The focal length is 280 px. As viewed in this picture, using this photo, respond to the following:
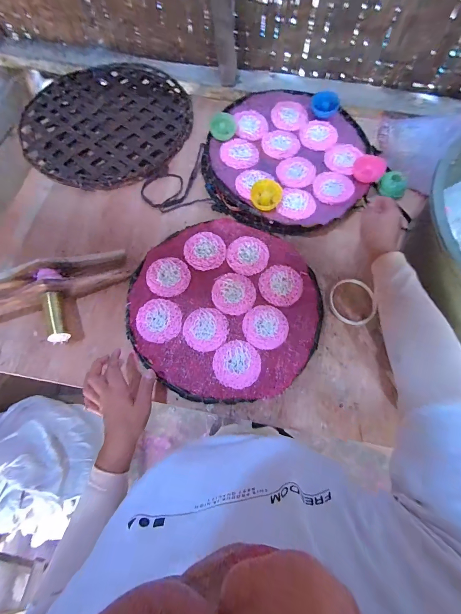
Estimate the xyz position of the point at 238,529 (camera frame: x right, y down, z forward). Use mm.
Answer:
(7, 194, 246)

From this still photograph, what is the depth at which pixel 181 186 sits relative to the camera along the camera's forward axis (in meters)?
0.635

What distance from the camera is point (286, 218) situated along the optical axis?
21.25 inches

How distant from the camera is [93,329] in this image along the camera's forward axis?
51.7 cm

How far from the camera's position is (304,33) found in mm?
725

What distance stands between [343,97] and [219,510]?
0.931m

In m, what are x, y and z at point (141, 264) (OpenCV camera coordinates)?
(-0.173, -0.082, 0.550)

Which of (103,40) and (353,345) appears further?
(103,40)

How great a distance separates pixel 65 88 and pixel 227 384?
0.853m

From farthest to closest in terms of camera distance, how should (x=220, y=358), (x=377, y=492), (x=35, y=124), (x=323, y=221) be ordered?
(x=35, y=124)
(x=323, y=221)
(x=220, y=358)
(x=377, y=492)

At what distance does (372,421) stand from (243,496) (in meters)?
0.298

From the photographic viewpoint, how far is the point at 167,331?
1.666 ft

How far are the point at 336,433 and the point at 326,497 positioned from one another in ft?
0.783

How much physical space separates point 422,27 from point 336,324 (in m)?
0.736

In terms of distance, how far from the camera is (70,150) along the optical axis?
0.659m

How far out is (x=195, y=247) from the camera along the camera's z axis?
0.560 meters

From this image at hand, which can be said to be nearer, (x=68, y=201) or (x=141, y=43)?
(x=68, y=201)

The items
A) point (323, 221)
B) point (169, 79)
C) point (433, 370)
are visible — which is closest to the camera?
point (433, 370)

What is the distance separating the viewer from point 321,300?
53.1 cm

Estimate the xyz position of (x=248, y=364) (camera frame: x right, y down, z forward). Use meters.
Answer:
(0.030, 0.099, 0.487)

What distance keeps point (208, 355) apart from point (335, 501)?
0.293 metres

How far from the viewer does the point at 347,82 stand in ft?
2.538
